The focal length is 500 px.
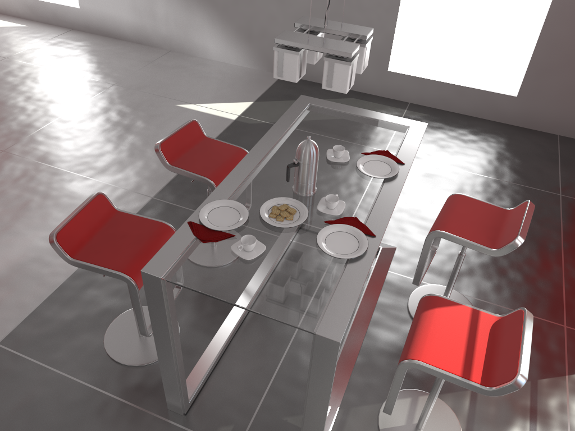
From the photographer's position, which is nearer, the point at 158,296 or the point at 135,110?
the point at 158,296

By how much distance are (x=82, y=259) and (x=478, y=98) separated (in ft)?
13.9

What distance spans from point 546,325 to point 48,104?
4734mm

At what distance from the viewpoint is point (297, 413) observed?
2.54 meters

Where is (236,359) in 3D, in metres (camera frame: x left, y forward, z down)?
(0.28, 2.77, 0.80)

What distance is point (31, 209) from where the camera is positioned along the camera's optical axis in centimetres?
369

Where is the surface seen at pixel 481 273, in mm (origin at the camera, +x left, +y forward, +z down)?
(-1322, 3392, 396)

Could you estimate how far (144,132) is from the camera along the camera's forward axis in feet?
15.2

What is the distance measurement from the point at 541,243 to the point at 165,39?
15.6 feet

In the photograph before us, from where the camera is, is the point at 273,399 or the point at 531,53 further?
the point at 531,53

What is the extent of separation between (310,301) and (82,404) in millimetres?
1474

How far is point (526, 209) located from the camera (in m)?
2.57

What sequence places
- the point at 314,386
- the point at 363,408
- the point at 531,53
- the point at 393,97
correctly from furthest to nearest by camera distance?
the point at 393,97 > the point at 531,53 > the point at 363,408 > the point at 314,386

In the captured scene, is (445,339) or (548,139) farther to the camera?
(548,139)

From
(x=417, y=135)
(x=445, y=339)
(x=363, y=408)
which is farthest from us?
(x=417, y=135)

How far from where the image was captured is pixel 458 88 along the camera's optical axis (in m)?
5.08

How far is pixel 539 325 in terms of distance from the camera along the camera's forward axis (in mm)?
3068

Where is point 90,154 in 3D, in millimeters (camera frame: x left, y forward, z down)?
(1695, 4288, -525)

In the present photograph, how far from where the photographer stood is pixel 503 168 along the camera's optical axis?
175 inches

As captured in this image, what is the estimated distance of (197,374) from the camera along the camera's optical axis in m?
2.65

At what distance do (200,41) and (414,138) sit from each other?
395 centimetres

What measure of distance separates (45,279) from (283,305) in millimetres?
2046

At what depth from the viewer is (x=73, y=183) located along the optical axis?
3.95 meters
